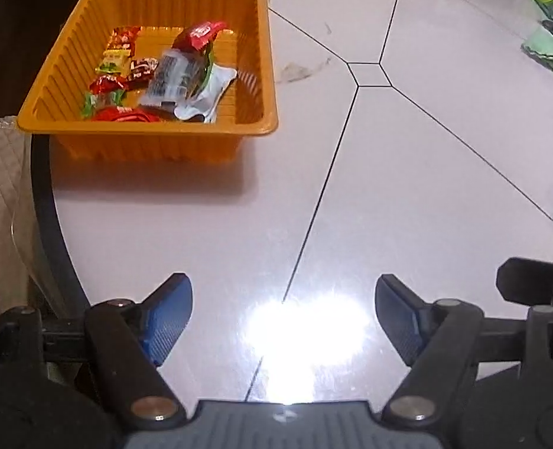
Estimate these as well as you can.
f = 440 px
Is it the snacks at 160,72 or the orange tray at 59,96 that's farther from the camera? The snacks.
Guess how far the spot at pixel 335,225 is from the lens. Give it in inches. A rough figure will do. 15 in.
How far does the spot at pixel 451,335 lie from the point of view of this shot in inches? A rough figure will do. 3 in.
Is the spot at pixel 166,229 less than 6 in from the camera? (yes/no) No.
I wonder if the spot at pixel 158,389 is further away from the camera than the spot at pixel 388,386. (yes/no) No.
Quick one: depth of the spot at pixel 252,93 in inches? A rough figure will do. 15 in.
the depth at the spot at pixel 55,197 in inches? A rough figure will do. 14 in.
